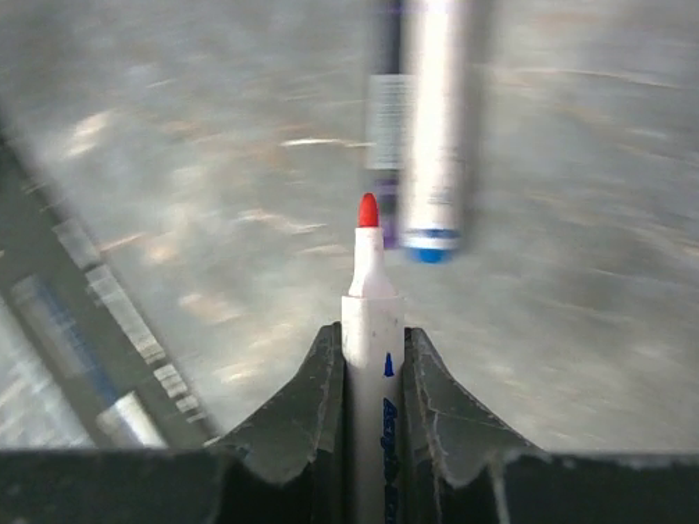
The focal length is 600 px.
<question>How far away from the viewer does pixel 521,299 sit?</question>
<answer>Around 7.4 inches.</answer>
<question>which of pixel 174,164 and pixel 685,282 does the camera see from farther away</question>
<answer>Pixel 174,164.</answer>
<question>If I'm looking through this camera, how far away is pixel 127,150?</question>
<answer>Around 11.3 inches.</answer>
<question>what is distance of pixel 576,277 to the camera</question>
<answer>Around 6.9 inches.</answer>
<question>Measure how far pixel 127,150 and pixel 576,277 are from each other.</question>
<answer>Around 8.3 inches.</answer>
